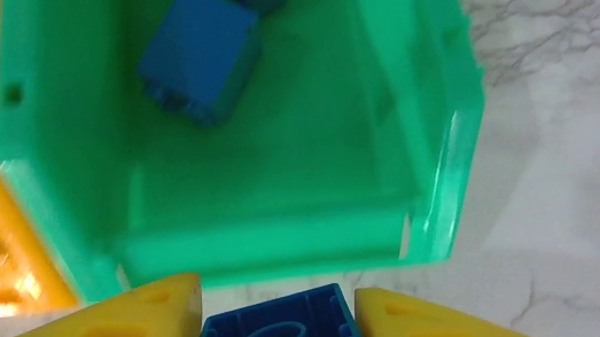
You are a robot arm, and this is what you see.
Query: Suppose two grippers wait at opposite side edges of the image. Which one, right or left, has the longer reach to the blue brick @ (x=202, y=55)?
1: right
2: left
Result: 1
Query: If I add a logo on one half, which half keeps it off the blue brick @ (x=202, y=55), left or right?
1: right
2: left
Result: 1
